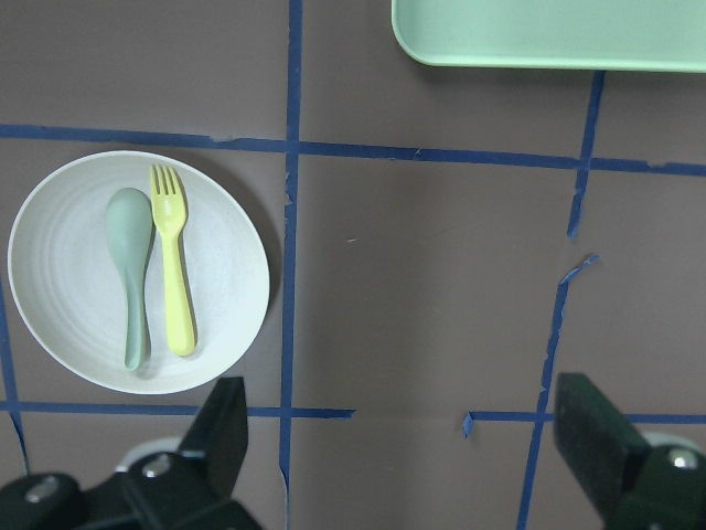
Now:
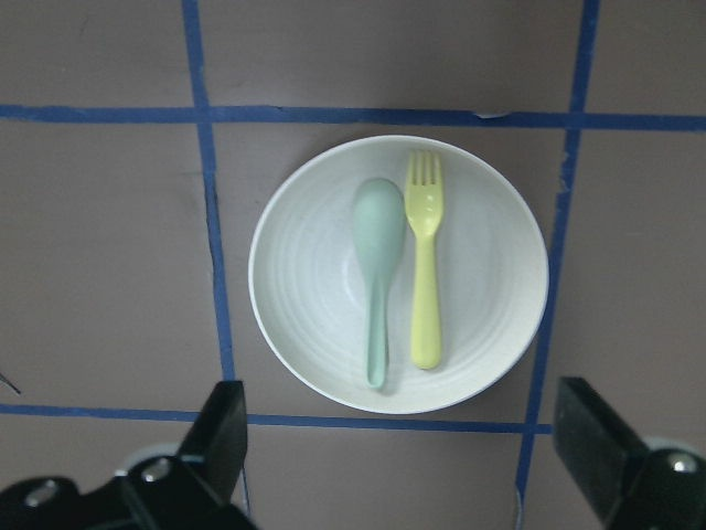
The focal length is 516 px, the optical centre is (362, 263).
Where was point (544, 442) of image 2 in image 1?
[300, 425]
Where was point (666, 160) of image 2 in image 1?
[366, 181]
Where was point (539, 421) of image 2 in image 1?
[294, 405]
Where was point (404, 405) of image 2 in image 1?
[161, 387]
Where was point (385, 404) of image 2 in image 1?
[144, 387]
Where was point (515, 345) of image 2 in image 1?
[252, 332]
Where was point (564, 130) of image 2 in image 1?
[284, 154]
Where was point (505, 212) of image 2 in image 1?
[241, 220]
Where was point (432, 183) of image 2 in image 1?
[173, 193]
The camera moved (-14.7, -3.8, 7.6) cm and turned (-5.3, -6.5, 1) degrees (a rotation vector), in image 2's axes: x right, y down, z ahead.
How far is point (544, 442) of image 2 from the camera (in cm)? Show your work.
Same point in image 1: (300, 425)
Lens distortion: small
Corrected for the turn = (300, 425) rotated by (5.3, 6.5, -1) degrees = (362, 373)
Shift in x = 362 - 544 = -182 px
Pixels from centre = 362 - 362 = 0 px
Depth = (focal length * move right - pixels from centre * move ahead) / shift = (516 * (-14.7) - 0 * 7.6) / (-182) = (-7585.2 - 0) / (-182) = -7585.2 / (-182) = 41.7 cm
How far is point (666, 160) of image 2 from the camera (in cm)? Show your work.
Same point in image 1: (366, 181)
Lens distortion: small
Corrected for the turn = (366, 181) rotated by (5.3, 6.5, -1) degrees = (424, 130)
Shift in x = 424 - 666 = -242 px
Pixels from centre = 424 - 362 = 62 px
Depth = (focal length * move right - pixels from centre * move ahead) / shift = (516 * (-14.7) - 62 * 7.6) / (-242) = (-7585.2 - 471.2) / (-242) = -8056.4 / (-242) = 33.3 cm
